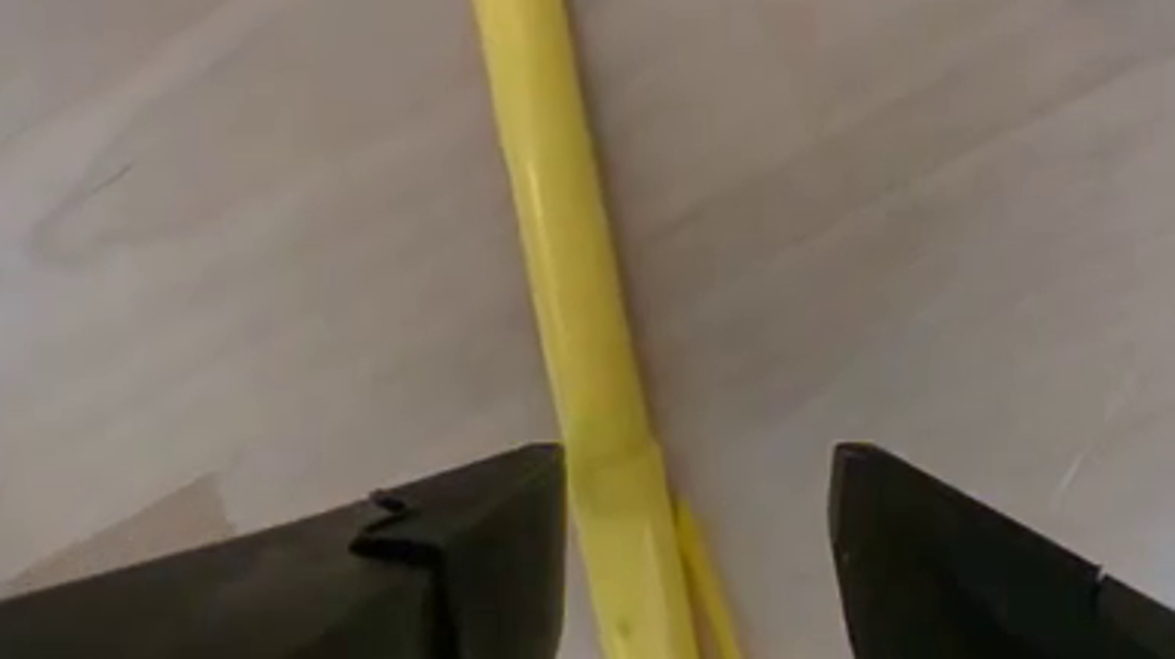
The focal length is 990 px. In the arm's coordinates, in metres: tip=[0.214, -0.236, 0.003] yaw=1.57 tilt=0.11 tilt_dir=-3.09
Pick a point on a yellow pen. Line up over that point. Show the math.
Yellow pen: pixel (566, 306)
Spot straight below the gripper: (663, 465)
Offset right in the picture ≈ -0.011 m
Offset up in the picture ≈ 0.019 m
Picture right, in the arm's axes = (cos(yaw), sin(yaw)) = (cos(1.57), sin(1.57)) = (0.001, 1.000)
Picture up, in the arm's axes = (-sin(yaw), cos(yaw)) = (-1.000, 0.001)
Move = offset right · picture right + offset up · picture up = -0.011 · (0.001, 1.000) + 0.019 · (-1.000, 0.001) = (-0.019, -0.011) m
New position = tip + move = (0.214, -0.236) + (-0.019, -0.011) = (0.195, -0.247) m
Length of the move = √((-0.019)² + (-0.011)²) = 0.022 m
Lined up before the move (within 0.02 m)? 0.022 ≥ 0.02, so no
